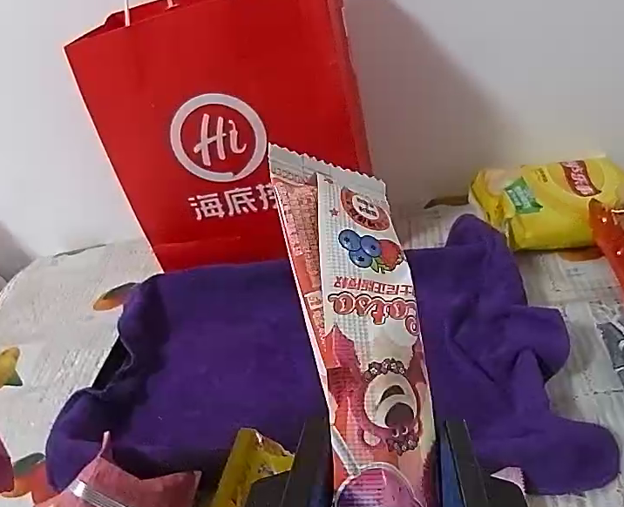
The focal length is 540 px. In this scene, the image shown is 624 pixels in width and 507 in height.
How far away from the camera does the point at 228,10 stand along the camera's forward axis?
378 mm

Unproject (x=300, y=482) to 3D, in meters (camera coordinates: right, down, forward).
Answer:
(-0.003, 0.039, 0.087)

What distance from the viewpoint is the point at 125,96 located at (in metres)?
0.427

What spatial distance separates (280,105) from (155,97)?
10.7 cm

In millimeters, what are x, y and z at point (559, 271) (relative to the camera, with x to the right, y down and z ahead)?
(222, 14, 444)

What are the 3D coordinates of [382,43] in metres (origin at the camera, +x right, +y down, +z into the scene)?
(0.065, -0.212, 0.506)

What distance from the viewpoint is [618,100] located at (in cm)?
50.1

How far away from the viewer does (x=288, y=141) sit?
0.444m

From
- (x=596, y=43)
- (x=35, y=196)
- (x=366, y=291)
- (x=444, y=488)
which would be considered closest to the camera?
(x=444, y=488)

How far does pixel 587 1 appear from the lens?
0.447m

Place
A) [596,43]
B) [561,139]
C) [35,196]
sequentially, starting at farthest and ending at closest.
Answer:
[35,196] → [561,139] → [596,43]

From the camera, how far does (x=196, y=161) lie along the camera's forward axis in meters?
0.462

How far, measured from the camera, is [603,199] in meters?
0.454

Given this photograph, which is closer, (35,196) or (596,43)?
(596,43)

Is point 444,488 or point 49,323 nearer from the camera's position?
point 444,488

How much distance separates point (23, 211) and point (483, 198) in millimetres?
590

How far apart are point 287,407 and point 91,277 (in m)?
0.355

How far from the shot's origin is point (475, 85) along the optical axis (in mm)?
519

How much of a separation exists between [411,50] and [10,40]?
463 millimetres

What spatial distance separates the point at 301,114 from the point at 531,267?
243mm

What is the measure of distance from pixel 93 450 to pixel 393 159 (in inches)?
16.44

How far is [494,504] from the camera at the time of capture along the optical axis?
0.265 ft
